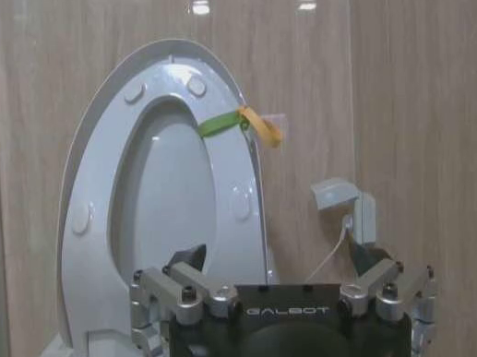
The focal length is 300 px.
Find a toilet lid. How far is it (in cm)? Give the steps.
Pixel: (159, 188)
Edge pixels: (61, 197), (259, 181)
Span in pixels = √((259 − 61)² + (197 − 181)²) = 199 px
True span ≈ 37.6 cm
Distance from the camera = focal length × true span / span in pixels = 300 × 37.6 / 199 = 56.7 cm
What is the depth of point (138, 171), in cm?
61.8
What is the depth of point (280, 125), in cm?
92.2
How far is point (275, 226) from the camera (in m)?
0.926
